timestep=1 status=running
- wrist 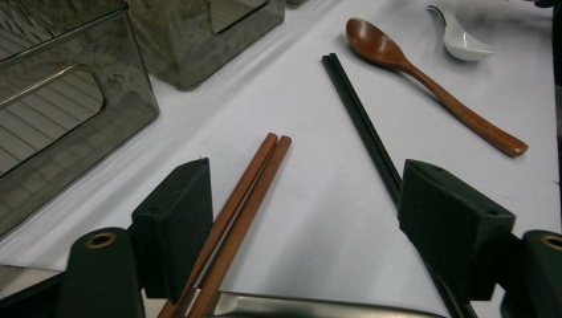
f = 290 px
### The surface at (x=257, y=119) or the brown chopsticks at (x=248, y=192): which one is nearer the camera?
the brown chopsticks at (x=248, y=192)

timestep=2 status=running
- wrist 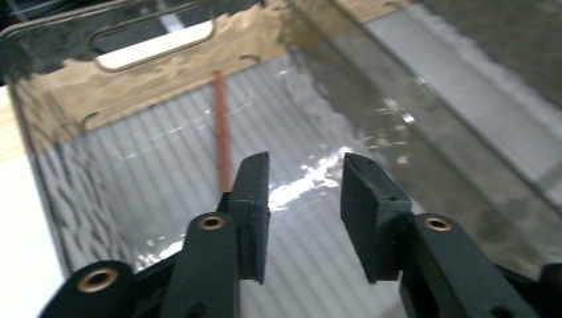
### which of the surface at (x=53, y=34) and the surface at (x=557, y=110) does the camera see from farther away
the surface at (x=557, y=110)

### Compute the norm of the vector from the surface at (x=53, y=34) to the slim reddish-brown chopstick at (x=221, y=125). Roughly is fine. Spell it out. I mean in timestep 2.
eleven centimetres

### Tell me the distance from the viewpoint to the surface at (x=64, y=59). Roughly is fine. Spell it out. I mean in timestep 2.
seventeen centimetres

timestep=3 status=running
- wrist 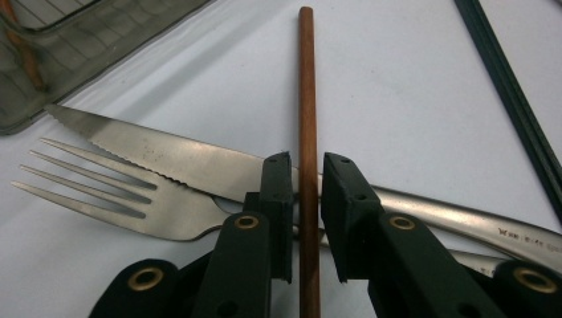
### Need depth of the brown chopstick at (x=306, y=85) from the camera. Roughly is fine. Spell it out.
fourteen centimetres

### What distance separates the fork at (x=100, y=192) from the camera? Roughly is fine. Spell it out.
twelve centimetres

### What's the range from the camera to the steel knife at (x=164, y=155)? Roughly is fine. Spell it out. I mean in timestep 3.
twelve centimetres

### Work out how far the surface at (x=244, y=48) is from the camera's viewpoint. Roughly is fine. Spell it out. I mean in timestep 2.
twenty-four centimetres

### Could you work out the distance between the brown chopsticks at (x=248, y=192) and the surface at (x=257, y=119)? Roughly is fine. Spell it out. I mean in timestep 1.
six centimetres

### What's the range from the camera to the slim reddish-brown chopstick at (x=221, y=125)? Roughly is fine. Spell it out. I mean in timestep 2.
twenty-two centimetres

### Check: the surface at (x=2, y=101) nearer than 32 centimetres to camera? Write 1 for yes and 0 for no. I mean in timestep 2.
1

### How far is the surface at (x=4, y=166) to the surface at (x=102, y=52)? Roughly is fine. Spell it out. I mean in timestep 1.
ten centimetres

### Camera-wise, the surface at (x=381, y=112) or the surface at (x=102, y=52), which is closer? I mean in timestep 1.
the surface at (x=102, y=52)

